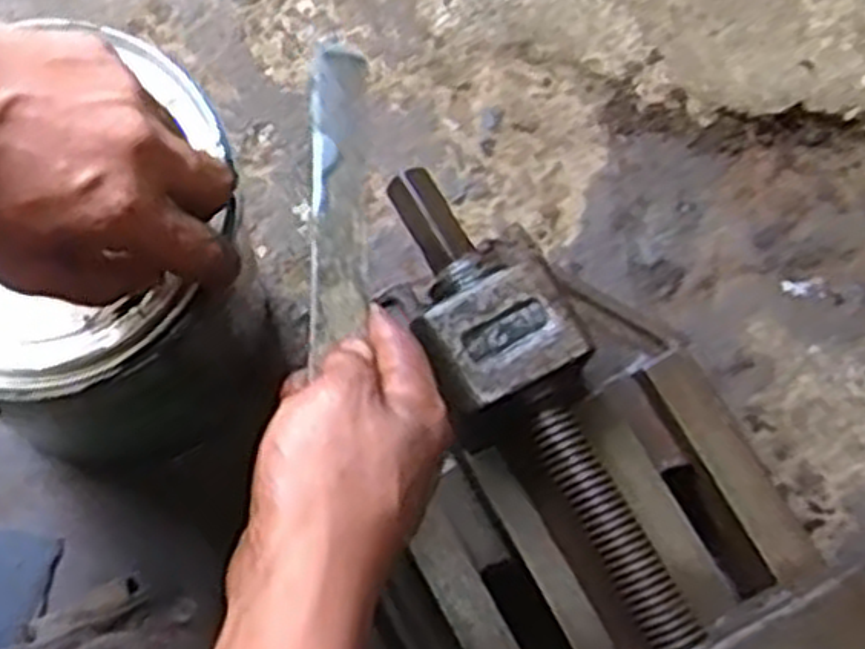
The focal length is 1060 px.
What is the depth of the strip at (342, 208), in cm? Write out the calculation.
Edges: (340, 42), (338, 345)
Actual size ~ 12.6 cm
Size in the image = sqrt((340 - 338)**2 + (345 - 42)**2) = 303 px
Distance = focal length * actual size / size in the image = 1060 * 12.6 / 303 = 44.1 cm
